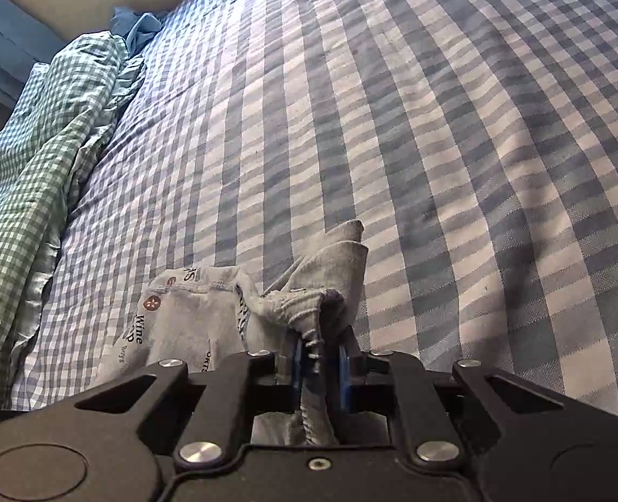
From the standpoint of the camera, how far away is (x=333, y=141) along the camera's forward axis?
0.382 meters

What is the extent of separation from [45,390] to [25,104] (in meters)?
0.827

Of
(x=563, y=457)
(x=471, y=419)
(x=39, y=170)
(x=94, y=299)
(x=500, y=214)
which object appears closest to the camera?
(x=563, y=457)

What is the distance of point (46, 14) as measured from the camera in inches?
39.88

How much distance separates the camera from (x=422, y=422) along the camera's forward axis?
2.57 inches

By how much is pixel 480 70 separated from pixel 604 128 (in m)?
0.133

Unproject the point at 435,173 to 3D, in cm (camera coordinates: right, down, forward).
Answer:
(9.9, -6.1, 30.4)

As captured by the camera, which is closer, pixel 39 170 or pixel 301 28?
pixel 301 28

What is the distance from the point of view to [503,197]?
257mm

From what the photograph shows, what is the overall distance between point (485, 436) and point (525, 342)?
177mm

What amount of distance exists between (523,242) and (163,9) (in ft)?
4.331

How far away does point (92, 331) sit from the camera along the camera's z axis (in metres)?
0.471

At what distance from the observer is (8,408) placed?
0.537 m

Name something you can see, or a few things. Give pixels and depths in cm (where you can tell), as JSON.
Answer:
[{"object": "pants", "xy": [202, 319]}, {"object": "bed", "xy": [504, 136], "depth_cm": 27.8}, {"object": "green checked quilt", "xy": [24, 190], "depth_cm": 64.8}]

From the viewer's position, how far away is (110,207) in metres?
0.609

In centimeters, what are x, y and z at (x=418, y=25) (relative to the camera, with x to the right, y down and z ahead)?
(12.5, -25.9, 40.1)

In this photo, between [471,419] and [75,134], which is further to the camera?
[75,134]

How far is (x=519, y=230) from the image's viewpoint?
9.33 inches
